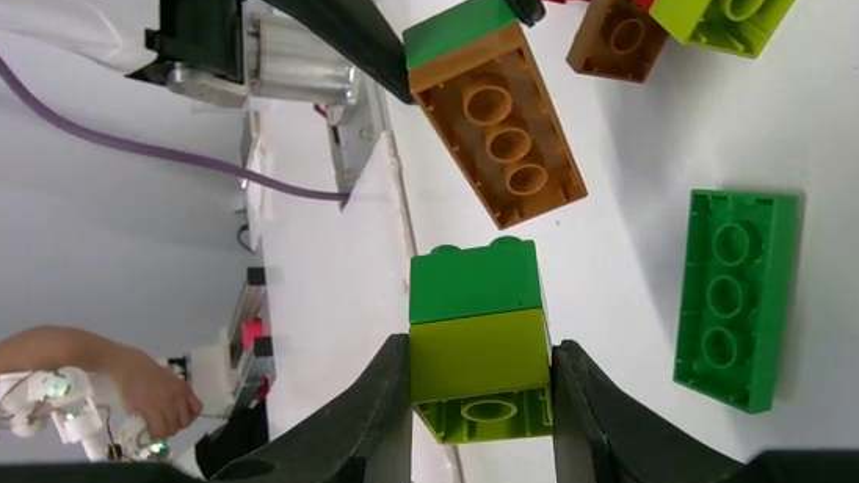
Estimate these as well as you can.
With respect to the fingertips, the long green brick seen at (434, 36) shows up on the left side of the frame.
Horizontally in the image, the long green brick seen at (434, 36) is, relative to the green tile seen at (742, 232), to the left.
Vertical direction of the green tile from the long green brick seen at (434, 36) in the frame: down
